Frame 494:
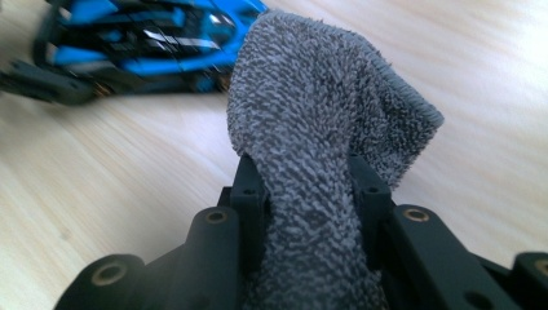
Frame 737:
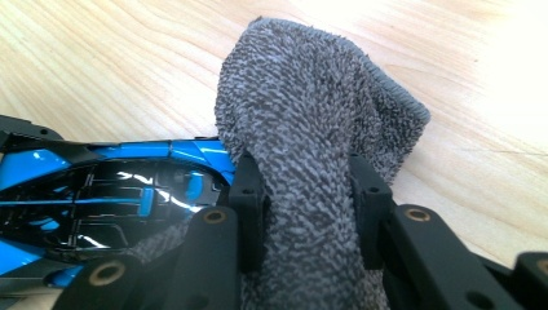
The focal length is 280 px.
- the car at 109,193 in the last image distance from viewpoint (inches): 4
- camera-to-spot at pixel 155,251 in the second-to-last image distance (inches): 6
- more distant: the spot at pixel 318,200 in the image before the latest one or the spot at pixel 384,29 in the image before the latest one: spot at pixel 384,29 in the image before the latest one
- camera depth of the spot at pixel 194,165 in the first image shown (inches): 6
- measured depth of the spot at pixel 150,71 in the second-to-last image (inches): 6
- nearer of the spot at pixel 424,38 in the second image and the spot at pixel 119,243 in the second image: spot at pixel 119,243 in the second image
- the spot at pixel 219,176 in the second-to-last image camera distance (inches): 6
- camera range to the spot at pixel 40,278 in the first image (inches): 6
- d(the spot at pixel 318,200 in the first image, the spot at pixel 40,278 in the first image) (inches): 6
